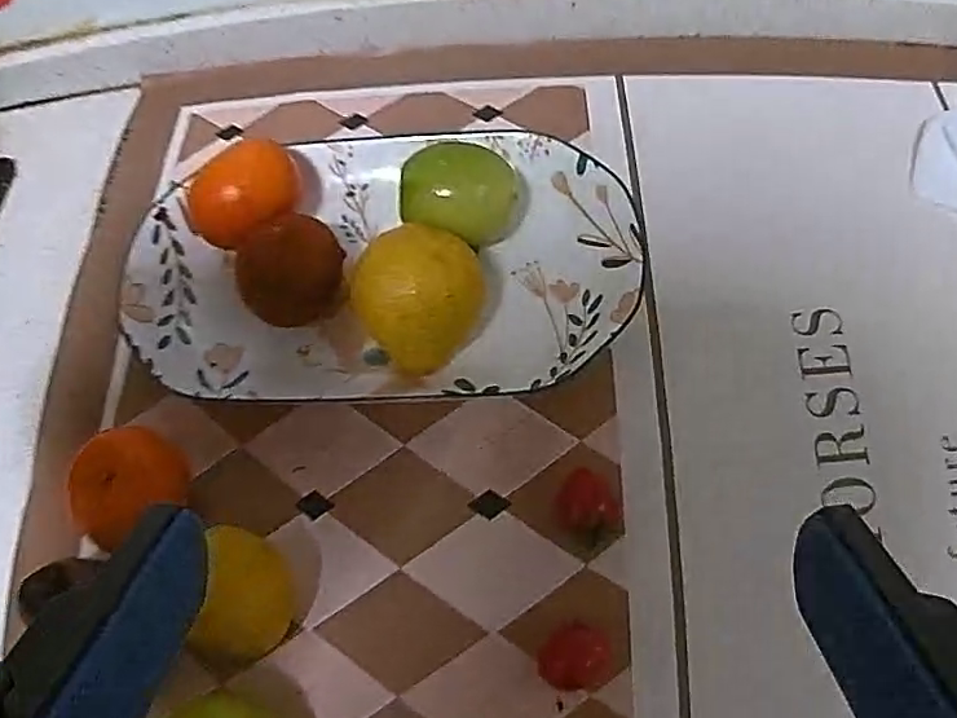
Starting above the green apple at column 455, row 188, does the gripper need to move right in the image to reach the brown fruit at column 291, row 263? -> No
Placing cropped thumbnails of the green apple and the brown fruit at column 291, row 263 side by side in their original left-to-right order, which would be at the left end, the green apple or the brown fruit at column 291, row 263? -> The brown fruit
